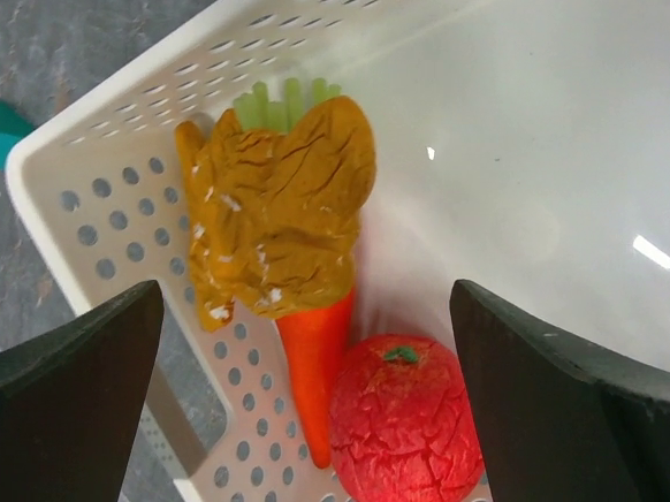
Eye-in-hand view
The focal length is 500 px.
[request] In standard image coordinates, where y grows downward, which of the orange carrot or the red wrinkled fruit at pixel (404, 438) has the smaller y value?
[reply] The orange carrot
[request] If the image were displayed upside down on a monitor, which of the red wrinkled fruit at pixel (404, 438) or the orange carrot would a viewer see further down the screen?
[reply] The orange carrot
